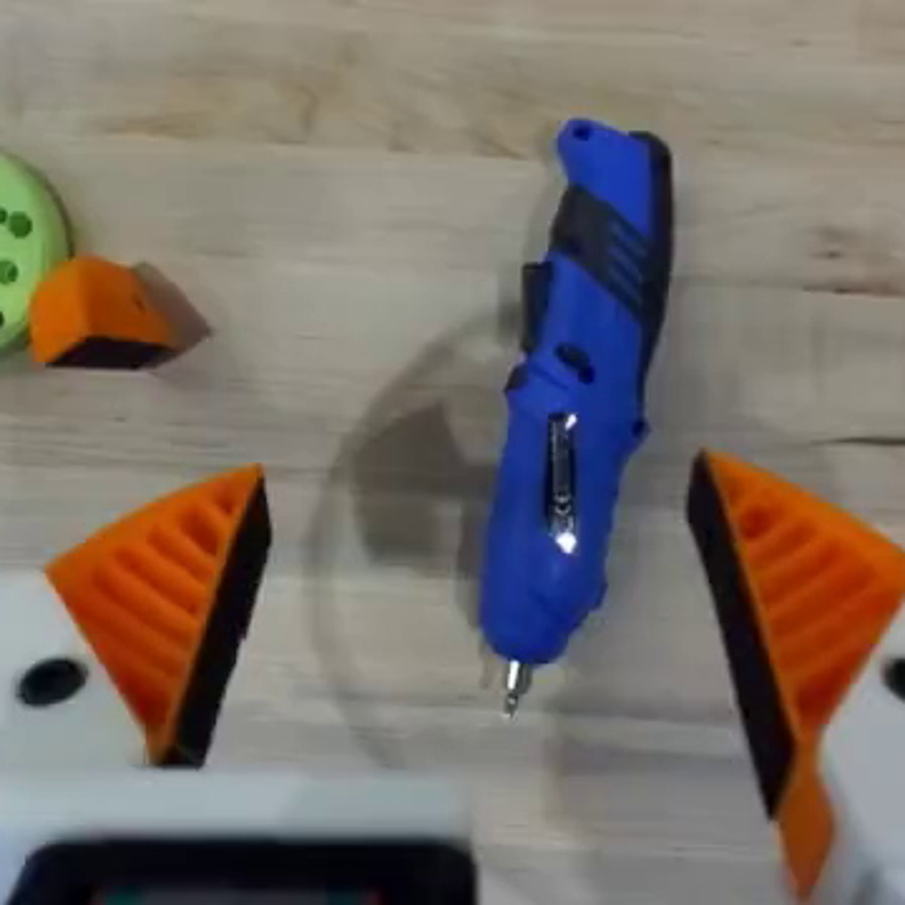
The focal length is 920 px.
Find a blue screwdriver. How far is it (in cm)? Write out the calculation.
Location: (602, 277)
Endpoints: (539, 664), (618, 132)
Apparent span = sqrt((618 - 539)^2 + (664 - 132)^2) = 538 px
True span: about 20.1 cm
Distance = focal length * true span / apparent span = 920 * 20.1 / 538 = 34.4 cm
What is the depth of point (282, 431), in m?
0.38
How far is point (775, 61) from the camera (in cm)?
37.2
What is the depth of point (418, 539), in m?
0.38
